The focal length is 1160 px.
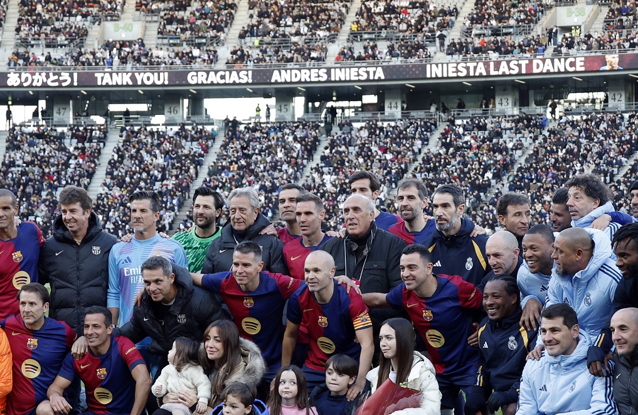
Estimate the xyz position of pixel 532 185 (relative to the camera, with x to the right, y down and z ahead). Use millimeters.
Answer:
(8074, -829, 43913)

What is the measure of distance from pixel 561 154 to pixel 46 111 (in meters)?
23.8

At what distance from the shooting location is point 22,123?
52.7 m

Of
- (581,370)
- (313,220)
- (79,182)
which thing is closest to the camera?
(581,370)

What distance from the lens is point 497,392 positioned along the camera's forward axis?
785 centimetres

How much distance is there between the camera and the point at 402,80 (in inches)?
1945

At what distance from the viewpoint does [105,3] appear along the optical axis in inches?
2168

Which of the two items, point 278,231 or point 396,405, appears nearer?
point 396,405

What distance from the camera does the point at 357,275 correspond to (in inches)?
347

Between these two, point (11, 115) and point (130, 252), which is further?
point (11, 115)

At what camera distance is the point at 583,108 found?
49.2 metres

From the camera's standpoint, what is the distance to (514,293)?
7.95 m

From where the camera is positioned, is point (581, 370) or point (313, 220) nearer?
point (581, 370)

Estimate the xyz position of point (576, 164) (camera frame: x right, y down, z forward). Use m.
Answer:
(9.93, -1.67, 44.67)

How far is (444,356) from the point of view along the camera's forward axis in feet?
27.3

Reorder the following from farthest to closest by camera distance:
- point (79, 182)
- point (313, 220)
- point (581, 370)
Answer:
point (79, 182), point (313, 220), point (581, 370)

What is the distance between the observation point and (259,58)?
5197cm

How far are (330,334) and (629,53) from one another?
4074 centimetres

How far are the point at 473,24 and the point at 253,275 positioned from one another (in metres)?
44.5

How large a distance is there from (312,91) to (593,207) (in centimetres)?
4529

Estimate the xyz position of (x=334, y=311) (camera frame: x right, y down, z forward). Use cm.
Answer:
(11, 73, 816)

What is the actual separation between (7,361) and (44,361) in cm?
29

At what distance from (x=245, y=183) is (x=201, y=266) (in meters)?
38.7
